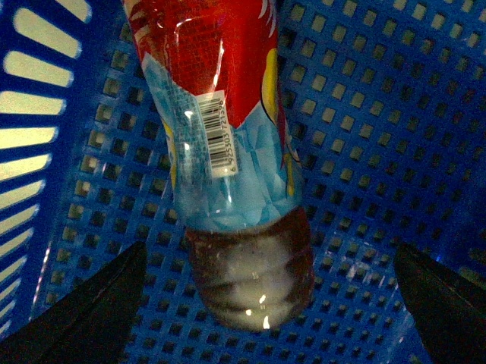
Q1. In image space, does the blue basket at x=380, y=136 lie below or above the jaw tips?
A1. above

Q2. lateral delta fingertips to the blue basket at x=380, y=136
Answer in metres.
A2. 0.077 metres to the right

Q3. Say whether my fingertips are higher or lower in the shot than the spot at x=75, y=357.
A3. higher

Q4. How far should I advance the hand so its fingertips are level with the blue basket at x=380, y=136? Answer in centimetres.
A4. ~10.2 centimetres

